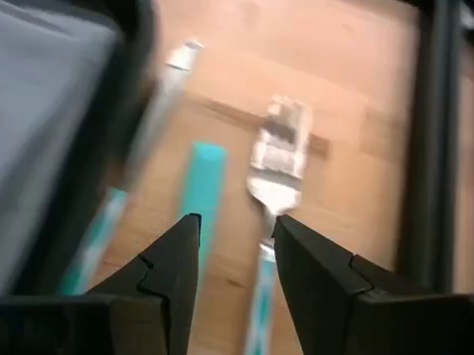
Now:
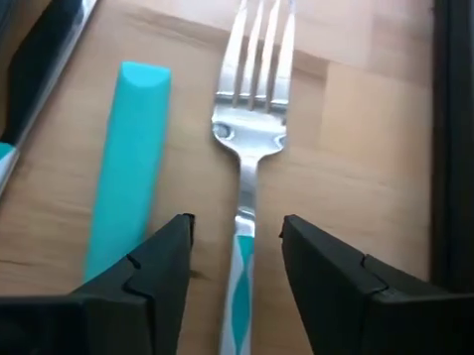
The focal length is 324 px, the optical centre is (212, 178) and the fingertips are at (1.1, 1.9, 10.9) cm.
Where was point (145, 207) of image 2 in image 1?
[204, 241]
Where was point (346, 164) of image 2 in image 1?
[339, 216]
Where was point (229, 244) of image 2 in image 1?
[254, 264]
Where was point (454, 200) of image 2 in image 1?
[411, 247]
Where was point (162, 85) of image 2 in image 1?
[220, 159]
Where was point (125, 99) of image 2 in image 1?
[194, 167]
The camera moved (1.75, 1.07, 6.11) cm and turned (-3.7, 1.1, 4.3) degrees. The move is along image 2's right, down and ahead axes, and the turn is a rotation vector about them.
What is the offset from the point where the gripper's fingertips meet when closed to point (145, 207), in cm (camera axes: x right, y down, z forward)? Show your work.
In image 1: (204, 241)
Lens distortion: small
With the camera's turn undone = (204, 241) rotated by (3.7, -1.1, -4.3) degrees = (202, 220)
Disparity in x = 202 − 145 = 57 px
Pixels from centre = 202 − 212 = -10 px
Depth = (focal length × move right − pixels from centre × move ahead) / disparity = (324 × 1.75 − (-10) × 6.11) / 57 = (567 − (-61.1)) / 57 = 628.1 / 57 = 11.0 cm
Right of the camera = (x − centre x) × depth / focal length = (145 − 212) × 11.0 / 324 = -2.3 cm
Down from the camera = (y − centre y) × depth / focal length = (207 − 178) × 11.0 / 324 = 1.0 cm
Offset = (right, down, depth) − fingertips = (-2.3, 1.0, 11.0) − (1.1, 1.9, 10.9) = (-3.4, -0.9, 0.1) cm
If I closed now, would that point be between the fingertips? maybe
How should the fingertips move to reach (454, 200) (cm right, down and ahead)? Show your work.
In image 1: (411, 247)
Lens distortion: small
With the camera's turn undone = (411, 247) rotated by (3.7, -1.1, -4.3) degrees = (404, 210)
Disparity in x = 404 − 454 = -50 px
Pixels from centre = 404 − 212 = 192 px
Depth = (focal length × move right − pixels from centre × move ahead) / disparity = (324 × 1.75 − 192 × 6.11) / (-50) = (567 − 1173.12) / (-50) = -606.12 / (-50) = 12.1 cm
Right of the camera ≈ 9.2 cm
Down from the camera ≈ 0.9 cm
Offset = (right, down, depth) − fingertips = (9.2, 0.9, 12.1) − (1.1, 1.9, 10.9) = (8.1, -1.0, 1.2) cm
If I closed now, would that point be between the fingertips? no
